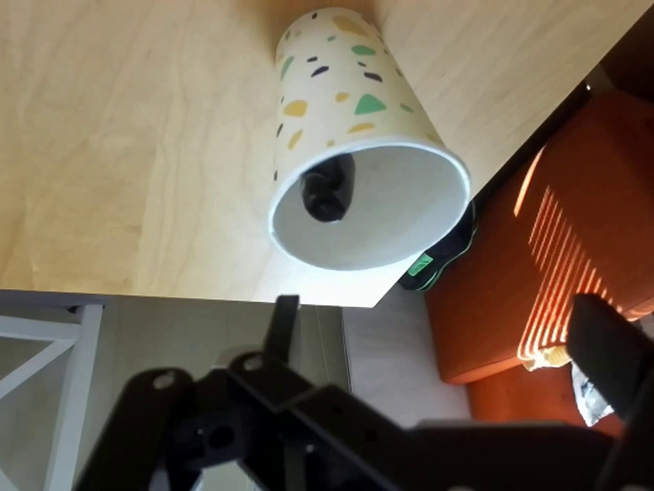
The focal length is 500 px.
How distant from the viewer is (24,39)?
0.24 metres

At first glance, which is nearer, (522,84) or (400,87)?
(400,87)

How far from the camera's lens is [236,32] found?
0.25 metres

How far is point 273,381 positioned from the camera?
0.11m

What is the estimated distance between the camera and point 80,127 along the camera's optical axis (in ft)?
0.93

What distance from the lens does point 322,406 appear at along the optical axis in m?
0.09

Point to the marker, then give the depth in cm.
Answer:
[324, 194], 17.2 cm

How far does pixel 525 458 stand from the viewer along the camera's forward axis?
86 millimetres

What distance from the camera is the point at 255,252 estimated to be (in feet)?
1.33

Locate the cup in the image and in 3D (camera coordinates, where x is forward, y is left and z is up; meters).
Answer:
[347,102], at (0.196, -0.008, 0.056)

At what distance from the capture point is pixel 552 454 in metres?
0.09

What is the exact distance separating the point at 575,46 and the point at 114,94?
262mm

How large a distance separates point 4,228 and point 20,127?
9.4 centimetres

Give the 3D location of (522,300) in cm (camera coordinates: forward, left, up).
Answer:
(108.2, -42.9, -12.0)

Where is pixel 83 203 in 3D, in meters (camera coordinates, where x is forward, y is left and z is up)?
(0.331, 0.158, 0.027)

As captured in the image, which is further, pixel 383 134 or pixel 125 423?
pixel 383 134

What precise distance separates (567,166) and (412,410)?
0.66m

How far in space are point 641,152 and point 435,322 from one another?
617mm

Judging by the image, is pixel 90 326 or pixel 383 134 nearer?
pixel 383 134
